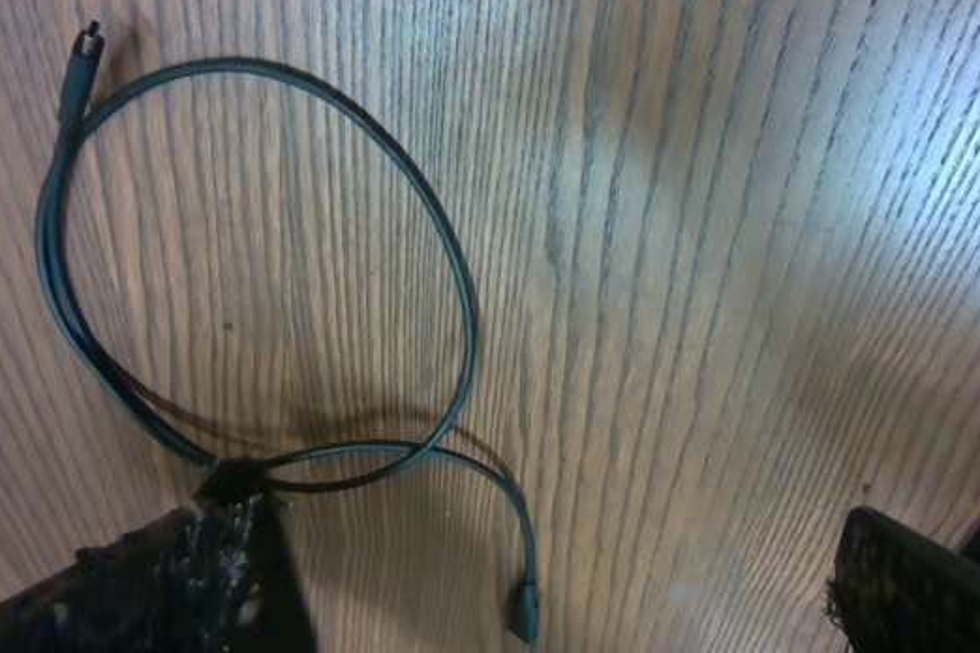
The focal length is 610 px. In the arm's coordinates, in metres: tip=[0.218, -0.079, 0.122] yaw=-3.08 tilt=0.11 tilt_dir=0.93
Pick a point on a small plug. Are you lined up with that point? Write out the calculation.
Small plug: pixel (522, 607)
Where the gripper would land: (574, 224)
Gap right in the picture ≈ -0.021 m
Gap up in the picture ≈ -0.204 m
Picture right, in the arm's axes = (cos(yaw), sin(yaw)) = (cos(-3.08), sin(-3.08)) = (-0.998, -0.062)
Picture up, in the arm's axes = (-sin(yaw), cos(yaw)) = (0.062, -0.998)
Move = gap right · picture right + gap up · picture up = -0.021 · (-0.998, -0.062) + (-0.204) · (0.062, -0.998) = (0.008, 0.205) m
New position = tip + move = (0.218, -0.079) + (0.008, 0.205) = (0.226, 0.126) m
Length of the move = √(0.008² + 0.205²) = 0.205 m
Lined up (within 0.02 m)? 0.205 ≥ 0.02, so no
